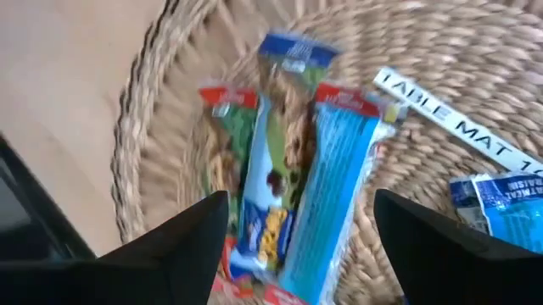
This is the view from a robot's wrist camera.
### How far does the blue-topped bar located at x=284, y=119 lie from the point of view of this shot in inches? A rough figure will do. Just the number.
5

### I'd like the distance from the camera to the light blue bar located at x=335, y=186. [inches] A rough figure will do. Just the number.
5

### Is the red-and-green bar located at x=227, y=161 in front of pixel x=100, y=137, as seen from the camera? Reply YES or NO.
YES

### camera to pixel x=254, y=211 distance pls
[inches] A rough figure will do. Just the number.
6

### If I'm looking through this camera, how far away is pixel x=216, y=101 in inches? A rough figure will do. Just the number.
6

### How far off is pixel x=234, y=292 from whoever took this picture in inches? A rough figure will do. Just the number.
7

